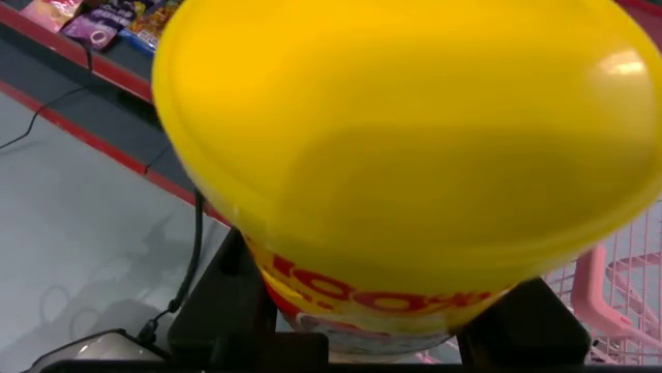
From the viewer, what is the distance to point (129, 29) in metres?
0.713

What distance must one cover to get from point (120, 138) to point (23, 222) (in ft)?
1.215

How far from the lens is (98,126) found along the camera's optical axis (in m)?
1.085

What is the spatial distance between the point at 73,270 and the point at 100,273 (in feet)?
0.244

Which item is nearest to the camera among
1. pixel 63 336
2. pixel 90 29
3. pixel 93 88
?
pixel 90 29

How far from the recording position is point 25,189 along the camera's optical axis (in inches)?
42.03

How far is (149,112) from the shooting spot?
111.1 cm

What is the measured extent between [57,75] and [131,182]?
47.2 cm

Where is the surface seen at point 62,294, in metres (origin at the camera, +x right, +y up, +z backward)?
(-0.745, -0.296, -0.956)

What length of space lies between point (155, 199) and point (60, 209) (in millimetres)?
281

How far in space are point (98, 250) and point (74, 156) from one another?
1.125ft

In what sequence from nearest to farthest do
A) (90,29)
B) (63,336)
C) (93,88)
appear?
(90,29) → (63,336) → (93,88)

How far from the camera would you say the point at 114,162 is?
1.123 meters

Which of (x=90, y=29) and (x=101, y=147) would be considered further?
(x=101, y=147)

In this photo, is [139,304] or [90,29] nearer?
[90,29]

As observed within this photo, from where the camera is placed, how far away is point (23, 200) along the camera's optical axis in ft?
3.456

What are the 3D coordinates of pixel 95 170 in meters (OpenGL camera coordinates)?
(-0.759, 0.059, -1.108)

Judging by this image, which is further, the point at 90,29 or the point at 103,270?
the point at 103,270

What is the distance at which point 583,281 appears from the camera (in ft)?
1.078

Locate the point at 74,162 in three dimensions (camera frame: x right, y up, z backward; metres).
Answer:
(-0.831, 0.087, -1.115)

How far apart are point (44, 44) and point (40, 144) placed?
0.514 metres

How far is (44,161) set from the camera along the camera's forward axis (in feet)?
3.642

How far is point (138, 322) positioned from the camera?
947mm
